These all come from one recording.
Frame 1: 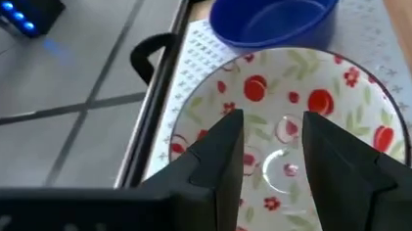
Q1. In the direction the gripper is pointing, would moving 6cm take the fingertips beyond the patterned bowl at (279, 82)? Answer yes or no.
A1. No.

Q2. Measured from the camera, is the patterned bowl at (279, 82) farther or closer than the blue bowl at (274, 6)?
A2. Closer.

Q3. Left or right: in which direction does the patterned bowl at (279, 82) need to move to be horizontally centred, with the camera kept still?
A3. Left.

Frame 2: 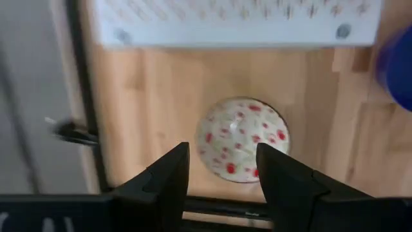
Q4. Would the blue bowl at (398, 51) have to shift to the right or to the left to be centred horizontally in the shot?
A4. Left.

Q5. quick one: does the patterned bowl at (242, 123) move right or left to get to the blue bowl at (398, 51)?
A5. Right.

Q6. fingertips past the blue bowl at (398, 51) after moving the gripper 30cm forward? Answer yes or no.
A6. Yes.

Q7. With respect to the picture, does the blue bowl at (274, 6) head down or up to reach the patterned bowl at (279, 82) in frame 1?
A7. Down.

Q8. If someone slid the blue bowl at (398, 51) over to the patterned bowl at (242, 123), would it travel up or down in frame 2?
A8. Down.

